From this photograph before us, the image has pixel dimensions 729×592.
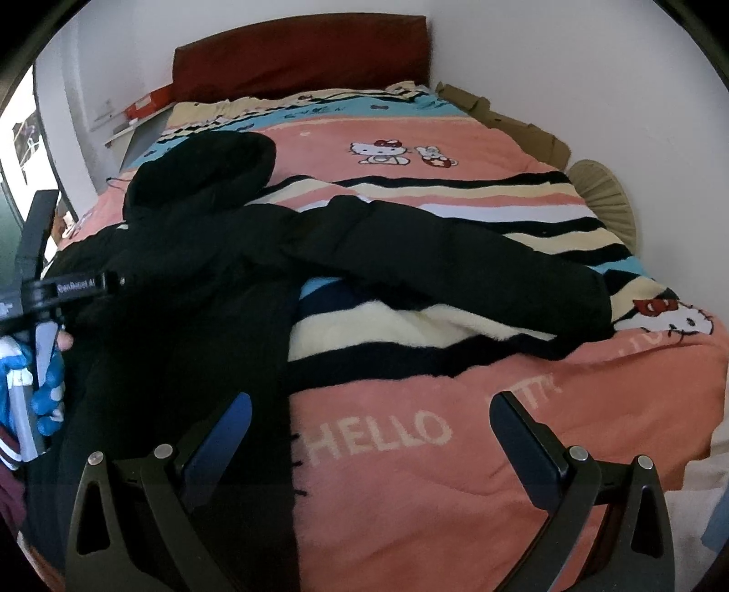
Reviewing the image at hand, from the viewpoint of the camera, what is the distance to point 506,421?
0.092m

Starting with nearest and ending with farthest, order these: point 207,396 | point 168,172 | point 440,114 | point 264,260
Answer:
point 207,396, point 264,260, point 168,172, point 440,114

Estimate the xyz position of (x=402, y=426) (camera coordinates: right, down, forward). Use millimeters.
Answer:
(22, 83, 188)

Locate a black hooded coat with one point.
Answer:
(182, 273)

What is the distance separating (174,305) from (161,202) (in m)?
0.307

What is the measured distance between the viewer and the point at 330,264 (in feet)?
0.851

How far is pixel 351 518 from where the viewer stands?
0.144m

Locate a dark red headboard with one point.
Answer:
[300, 50]

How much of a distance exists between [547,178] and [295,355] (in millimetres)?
604

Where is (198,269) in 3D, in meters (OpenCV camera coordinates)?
(-0.221, -0.052, 0.308)

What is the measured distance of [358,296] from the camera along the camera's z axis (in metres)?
0.271

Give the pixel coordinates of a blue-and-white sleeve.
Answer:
[11, 449]

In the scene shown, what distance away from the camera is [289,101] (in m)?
1.079

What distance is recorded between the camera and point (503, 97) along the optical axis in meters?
0.700

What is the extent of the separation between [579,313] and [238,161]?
2.023ft

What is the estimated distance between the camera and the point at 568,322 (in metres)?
0.237

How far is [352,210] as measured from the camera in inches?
11.38

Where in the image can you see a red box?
(145,107)

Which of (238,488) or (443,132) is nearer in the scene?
(238,488)

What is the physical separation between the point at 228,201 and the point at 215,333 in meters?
0.304

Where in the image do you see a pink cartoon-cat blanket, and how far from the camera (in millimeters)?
[455,478], 163 millimeters
